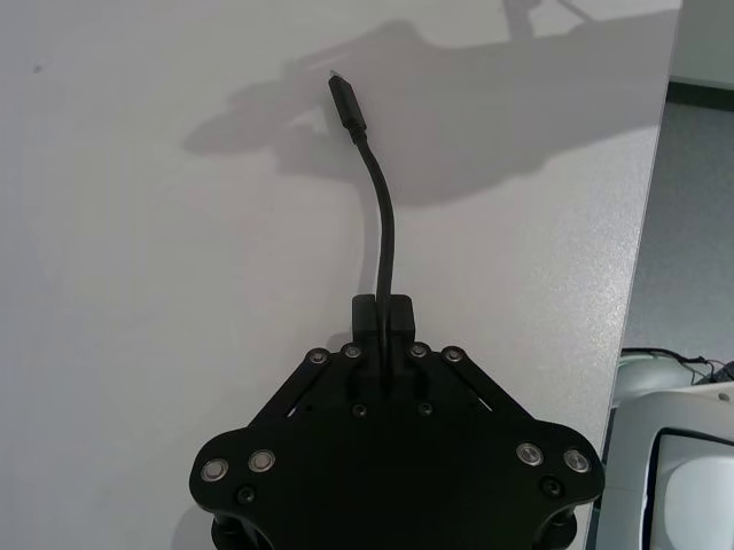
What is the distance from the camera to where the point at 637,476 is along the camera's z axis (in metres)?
0.350
